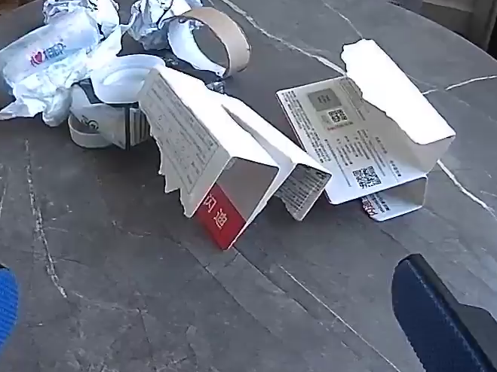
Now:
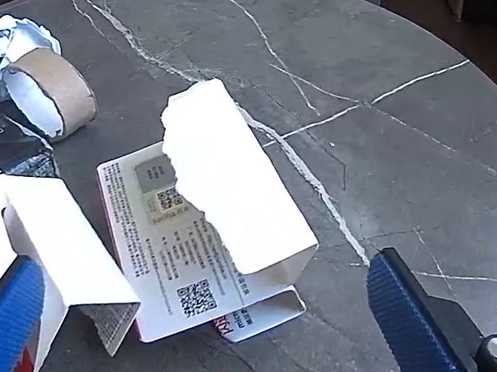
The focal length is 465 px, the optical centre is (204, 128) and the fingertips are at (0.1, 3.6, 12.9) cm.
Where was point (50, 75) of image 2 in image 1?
[217, 26]
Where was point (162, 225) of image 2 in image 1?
[335, 131]
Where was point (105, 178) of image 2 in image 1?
[284, 99]
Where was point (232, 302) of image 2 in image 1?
[391, 181]
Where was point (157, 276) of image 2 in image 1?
[336, 162]
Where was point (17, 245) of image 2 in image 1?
[245, 128]
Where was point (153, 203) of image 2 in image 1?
[326, 118]
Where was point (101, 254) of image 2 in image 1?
[295, 145]
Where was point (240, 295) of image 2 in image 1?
[395, 177]
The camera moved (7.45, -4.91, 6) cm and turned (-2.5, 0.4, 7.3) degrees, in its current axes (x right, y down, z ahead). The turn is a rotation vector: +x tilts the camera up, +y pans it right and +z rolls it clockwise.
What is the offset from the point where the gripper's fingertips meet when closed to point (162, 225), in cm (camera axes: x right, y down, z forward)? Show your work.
Same point in image 1: (335, 131)
Lens distortion: small
With the camera's turn undone = (335, 131) rotated by (2.5, -0.4, -7.3) degrees = (330, 94)
Disparity in x = 330 - 162 = 168 px
Pixels from centre = 330 - 204 = 126 px
Depth = (focal length × move right - pixels from centre × move ahead) / disparity = (465 × 7.45 - 126 × 6) / 168 = (3464.25 - 756) / 168 = 2708.25 / 168 = 16.1 cm
Right of the camera = (x - centre x) × depth / focal length = (162 - 204) × 16.1 / 465 = -1.5 cm
Down from the camera = (y - centre y) × depth / focal length = (225 - 128) × 16.1 / 465 = 3.4 cm
From the fingertips = (right, down, depth) - fingertips = (-1.5, 3.4, 16.1) - (0.1, 3.6, 12.9) = (-1.6, -0.2, 3.2) cm
Would closing now pinch that exact spot? no
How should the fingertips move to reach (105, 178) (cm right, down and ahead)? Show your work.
Same point in image 1: (284, 99)
Lens distortion: small
With the camera's turn undone = (284, 99) rotated by (2.5, -0.4, -7.3) degrees = (275, 69)
Disparity in x = 275 - 105 = 170 px
Pixels from centre = 275 - 204 = 71 px
Depth = (focal length × move right - pixels from centre × move ahead) / disparity = (465 × 7.45 - 71 × 6) / 170 = (3464.25 - 426) / 170 = 3038.25 / 170 = 17.9 cm
Right of the camera = (x - centre x) × depth / focal length = (105 - 204) × 17.9 / 465 = -3.8 cm
Down from the camera = (y - centre y) × depth / focal length = (178 - 128) × 17.9 / 465 = 1.9 cm
From the fingertips = (right, down, depth) - fingertips = (-3.8, 1.9, 17.9) - (0.1, 3.6, 12.9) = (-3.9, -1.7, 5.0) cm
Would closing now pinch that exact spot? no
